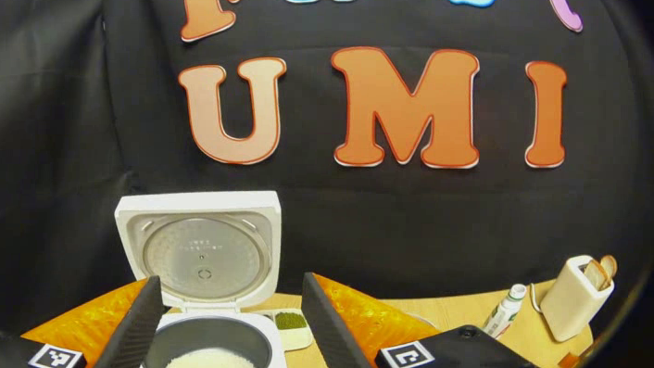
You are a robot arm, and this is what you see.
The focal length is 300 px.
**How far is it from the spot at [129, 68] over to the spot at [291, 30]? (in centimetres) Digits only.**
60.5

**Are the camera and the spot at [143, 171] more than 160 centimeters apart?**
no

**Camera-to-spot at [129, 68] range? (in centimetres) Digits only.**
77.3

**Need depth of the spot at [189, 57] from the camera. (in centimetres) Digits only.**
72.2

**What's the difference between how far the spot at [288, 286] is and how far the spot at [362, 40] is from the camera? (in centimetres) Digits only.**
23.7

